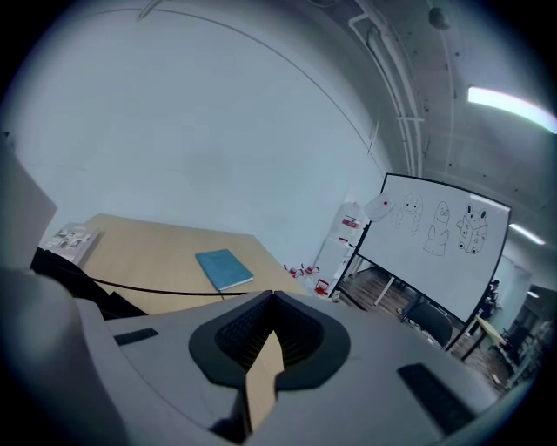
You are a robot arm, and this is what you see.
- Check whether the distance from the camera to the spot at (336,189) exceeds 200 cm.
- no
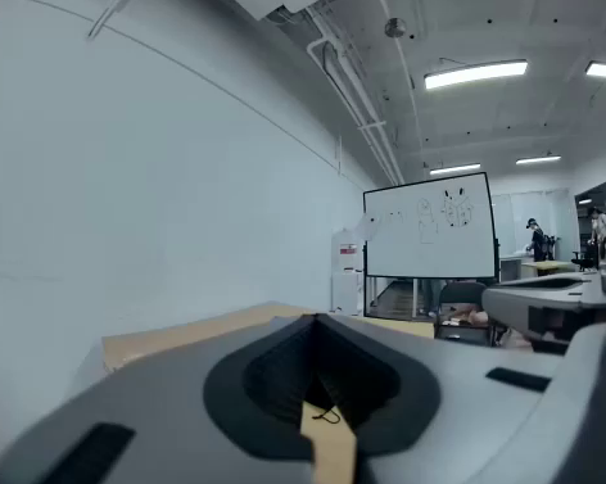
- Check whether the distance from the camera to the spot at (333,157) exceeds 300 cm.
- no
